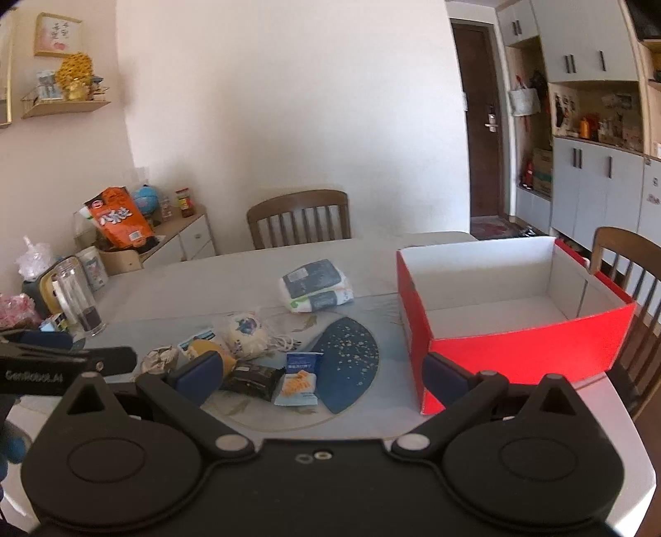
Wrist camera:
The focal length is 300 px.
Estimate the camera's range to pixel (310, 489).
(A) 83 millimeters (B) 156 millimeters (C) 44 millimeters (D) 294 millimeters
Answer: C
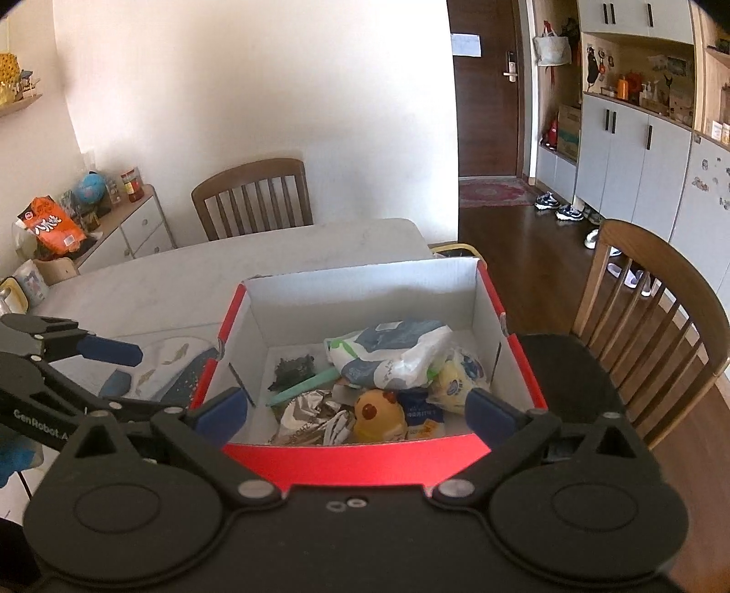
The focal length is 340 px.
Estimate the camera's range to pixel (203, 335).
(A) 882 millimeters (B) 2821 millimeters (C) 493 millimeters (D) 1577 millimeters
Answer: C
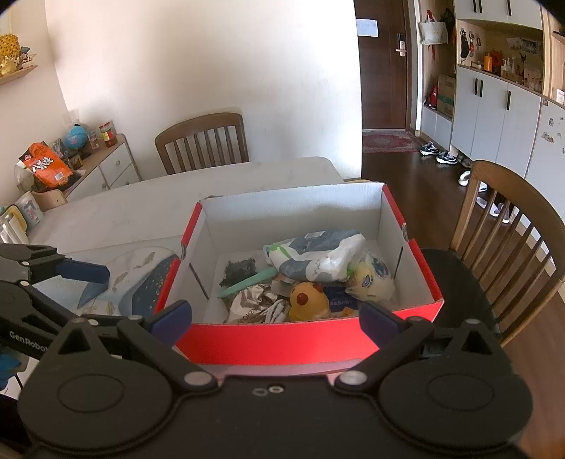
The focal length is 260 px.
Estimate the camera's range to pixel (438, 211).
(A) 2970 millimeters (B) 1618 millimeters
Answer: B
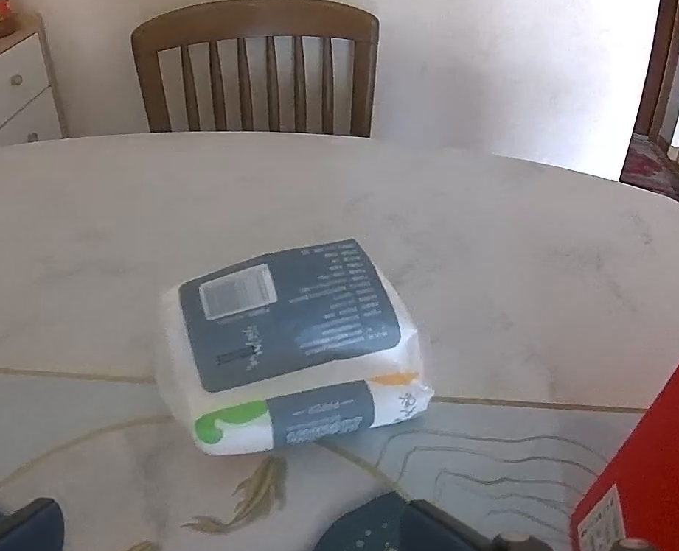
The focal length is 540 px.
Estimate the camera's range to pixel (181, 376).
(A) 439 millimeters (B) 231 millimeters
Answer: B
